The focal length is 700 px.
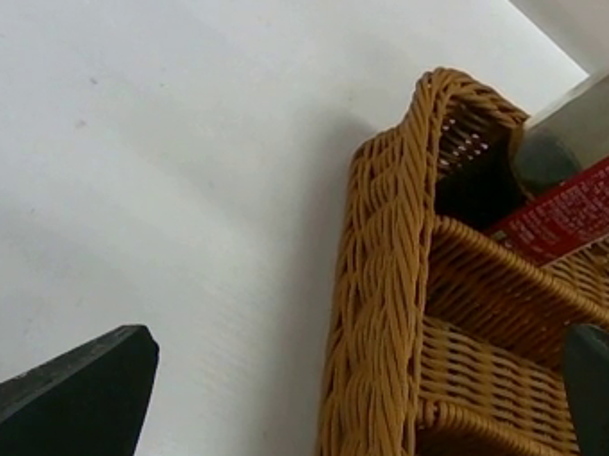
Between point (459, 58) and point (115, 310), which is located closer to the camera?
point (115, 310)

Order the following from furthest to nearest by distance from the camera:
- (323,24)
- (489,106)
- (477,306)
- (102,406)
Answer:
(323,24), (489,106), (477,306), (102,406)

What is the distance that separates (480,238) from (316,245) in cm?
7.8

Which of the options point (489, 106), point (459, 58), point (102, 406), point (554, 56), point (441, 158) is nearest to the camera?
point (102, 406)

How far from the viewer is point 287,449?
27.0 centimetres

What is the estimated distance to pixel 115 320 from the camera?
0.855 feet

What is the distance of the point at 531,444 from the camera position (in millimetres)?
252

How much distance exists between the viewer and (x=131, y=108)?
312 millimetres

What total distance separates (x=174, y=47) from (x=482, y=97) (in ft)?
0.50

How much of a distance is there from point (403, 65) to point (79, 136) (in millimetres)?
224

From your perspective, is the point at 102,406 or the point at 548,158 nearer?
the point at 102,406

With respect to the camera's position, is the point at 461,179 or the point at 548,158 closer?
the point at 548,158

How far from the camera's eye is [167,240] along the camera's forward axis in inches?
11.36

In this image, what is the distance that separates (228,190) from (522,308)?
0.15 meters

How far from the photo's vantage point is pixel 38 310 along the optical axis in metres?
0.25

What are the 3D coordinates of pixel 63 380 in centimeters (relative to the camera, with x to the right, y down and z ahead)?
(-3.8, 2.4, 11.4)

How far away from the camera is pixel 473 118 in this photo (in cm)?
36.1

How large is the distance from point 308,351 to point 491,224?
9.9 centimetres

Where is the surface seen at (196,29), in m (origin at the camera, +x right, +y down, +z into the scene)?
(-0.053, -0.098, 0.357)

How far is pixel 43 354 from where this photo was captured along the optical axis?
24.1 centimetres

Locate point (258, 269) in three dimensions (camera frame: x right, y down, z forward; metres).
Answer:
(-0.019, 0.018, 0.306)

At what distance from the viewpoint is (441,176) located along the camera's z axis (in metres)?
0.38

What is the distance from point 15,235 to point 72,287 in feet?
0.09
